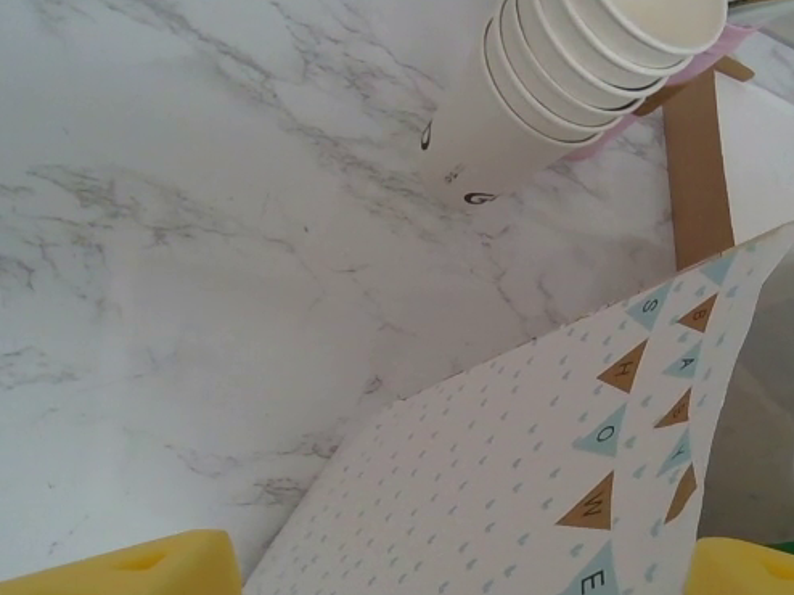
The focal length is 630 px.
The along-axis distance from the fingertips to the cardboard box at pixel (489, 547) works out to 3.8 cm.
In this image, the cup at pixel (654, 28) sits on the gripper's right.
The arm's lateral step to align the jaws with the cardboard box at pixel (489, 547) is 0.6 cm to the right.
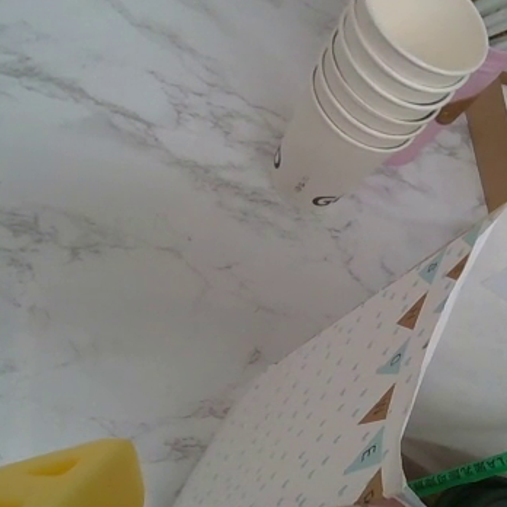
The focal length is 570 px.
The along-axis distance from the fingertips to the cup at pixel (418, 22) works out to 32.9 cm.
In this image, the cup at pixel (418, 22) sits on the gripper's right.
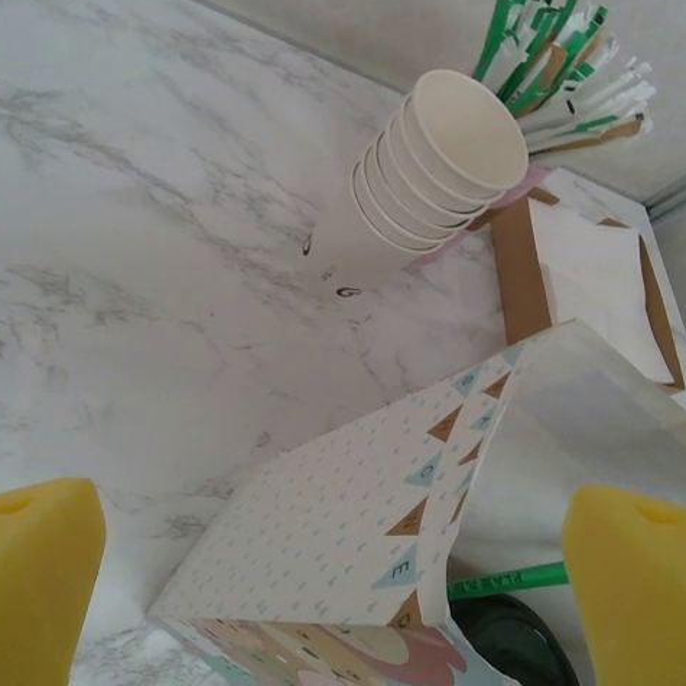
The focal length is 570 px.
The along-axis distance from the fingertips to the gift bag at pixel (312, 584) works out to 5.2 cm.
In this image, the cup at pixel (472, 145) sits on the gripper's right.
